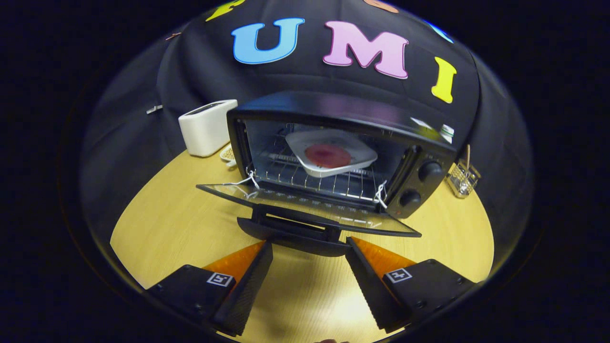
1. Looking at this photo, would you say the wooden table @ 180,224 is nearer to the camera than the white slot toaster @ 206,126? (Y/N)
Y
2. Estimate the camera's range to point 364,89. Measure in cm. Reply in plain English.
Relative to the camera, point 364,89 sits at a depth of 51.6 cm.
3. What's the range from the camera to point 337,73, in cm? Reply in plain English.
The camera is separated from point 337,73 by 47.9 cm.
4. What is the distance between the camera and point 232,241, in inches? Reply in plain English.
From the lens, point 232,241 is about 8.3 in away.
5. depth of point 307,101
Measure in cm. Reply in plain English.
From where the picture was taken, point 307,101 is about 22.8 cm away.
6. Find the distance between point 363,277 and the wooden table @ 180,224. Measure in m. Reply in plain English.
Going straight from point 363,277 to the wooden table @ 180,224 covers 0.325 m.
